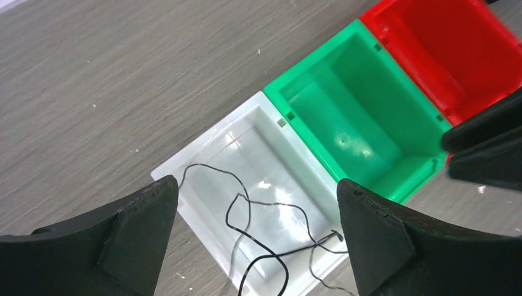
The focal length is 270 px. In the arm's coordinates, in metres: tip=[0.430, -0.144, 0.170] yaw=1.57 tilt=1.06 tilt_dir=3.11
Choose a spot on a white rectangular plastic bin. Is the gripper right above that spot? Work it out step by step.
White rectangular plastic bin: pixel (252, 146)
Going straight down, the gripper lands at: (251, 190)
Error right in the picture ≈ 0.001 m
Error up in the picture ≈ 0.050 m
Picture right, in the arm's axes = (cos(yaw), sin(yaw)) = (cos(1.57), sin(1.57)) = (0.001, 1.000)
Picture up, in the arm's axes = (-sin(yaw), cos(yaw)) = (-1.000, 0.001)
Move = error right × picture right + error up × picture up = 0.001 × (0.001, 1.000) + 0.050 × (-1.000, 0.001) = (-0.050, 0.001) m
Goal = tip + move = (0.430, -0.144) + (-0.050, 0.001) = (0.380, -0.143) m
Length of the move = √((-0.050)² + 0.001²) = 0.050 m
Lined up (within 0.02 m)? 0.050 ≥ 0.02, so no
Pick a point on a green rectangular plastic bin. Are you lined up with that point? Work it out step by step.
Green rectangular plastic bin: pixel (365, 119)
Going straight down, the gripper lands at: (251, 190)
Error right in the picture ≈ 0.138 m
Error up in the picture ≈ 0.085 m
Picture right, in the arm's axes = (cos(yaw), sin(yaw)) = (cos(1.57), sin(1.57)) = (0.001, 1.000)
Picture up, in the arm's axes = (-sin(yaw), cos(yaw)) = (-1.000, 0.001)
Move = error right × picture right + error up × picture up = 0.138 × (0.001, 1.000) + 0.085 × (-1.000, 0.001) = (-0.085, 0.138) m
Goal = tip + move = (0.430, -0.144) + (-0.085, 0.138) = (0.345, -0.006) m
Length of the move = √((-0.085)² + 0.138²) = 0.162 m
Lined up (within 0.02 m)? 0.162 ≥ 0.02, so no
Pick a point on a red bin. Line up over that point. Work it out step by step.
Red bin: pixel (453, 47)
Going straight down, the gripper lands at: (251, 190)
Error right in the picture ≈ 0.243 m
Error up in the picture ≈ 0.170 m
Picture right, in the arm's axes = (cos(yaw), sin(yaw)) = (cos(1.57), sin(1.57)) = (0.001, 1.000)
Picture up, in the arm's axes = (-sin(yaw), cos(yaw)) = (-1.000, 0.001)
Move = error right × picture right + error up × picture up = 0.243 × (0.001, 1.000) + 0.170 × (-1.000, 0.001) = (-0.170, 0.243) m
Goal = tip + move = (0.430, -0.144) + (-0.170, 0.243) = (0.260, 0.099) m
Length of the move = √((-0.170)² + 0.243²) = 0.297 m
Lined up to begin with (within 0.02 m)? 0.297 ≥ 0.02, so no
